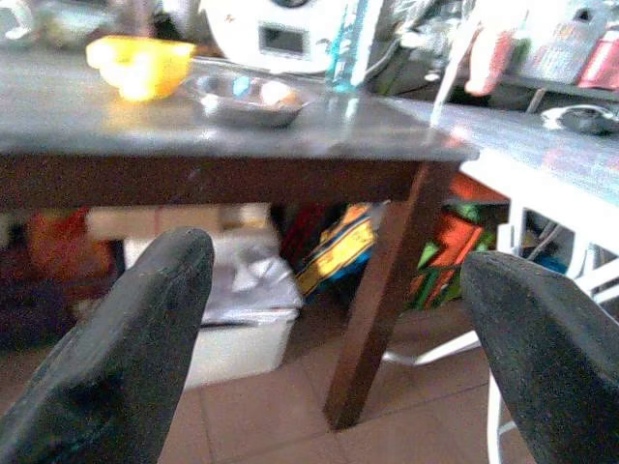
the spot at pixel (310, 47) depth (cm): 82.3
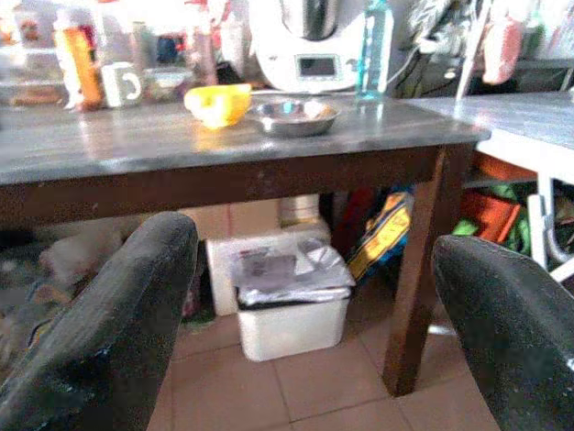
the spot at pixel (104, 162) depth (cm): 50.0
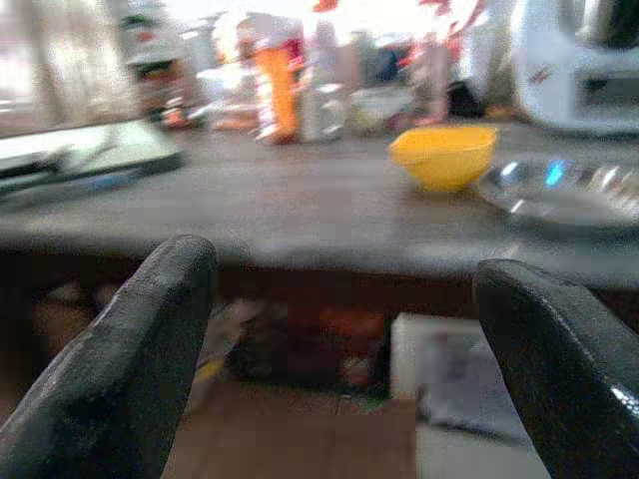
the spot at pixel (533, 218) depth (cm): 35.9
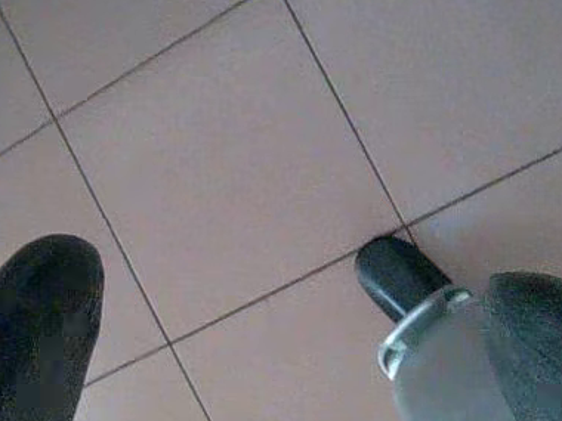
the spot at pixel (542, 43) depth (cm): 59.6
